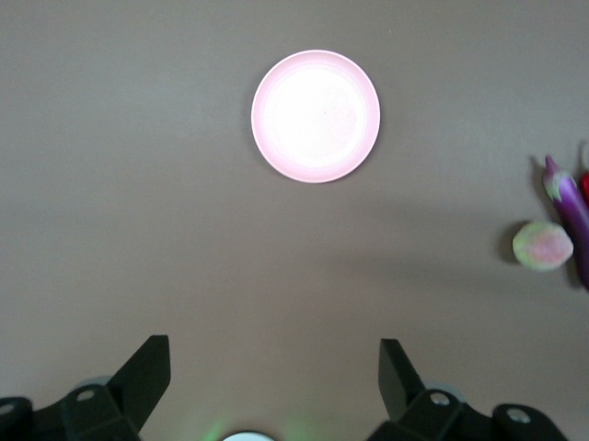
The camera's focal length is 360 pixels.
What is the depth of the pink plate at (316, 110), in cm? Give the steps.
Actual span ≈ 19.9 cm
Opposite edges: (269, 162), (361, 70)
Span in the image = √((361 - 269)² + (162 - 70)²) = 130 px
Depth = focal length · actual span / span in the image = 360 · 19.9 / 130 = 55.1 cm
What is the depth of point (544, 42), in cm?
54.0
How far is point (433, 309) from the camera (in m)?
0.62
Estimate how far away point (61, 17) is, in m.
0.56
